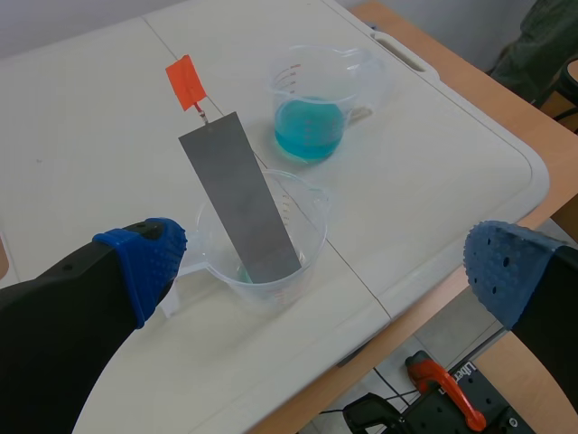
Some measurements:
Question: Tell which is farther away: pixel <238, 374> or pixel <200, 196>.
Answer: Pixel <200, 196> is the farther one.

Question: For this image, determine the depth of the plate at <239, 208>.
Answer: About 0.275 metres from the camera.

Question: Judging from the image, how far is the plate at <239, 208> from pixel <473, 57>?
Answer: About 1.460 metres.

Question: the depth at pixel <164, 400>?
Answer: I'd say 0.268 metres.

Question: distance from pixel <238, 374> to pixel <200, 196>?
Answer: Best guess: 0.179 metres.

Question: Give me the depth of pixel <343, 134>.
Answer: That's 0.414 metres.

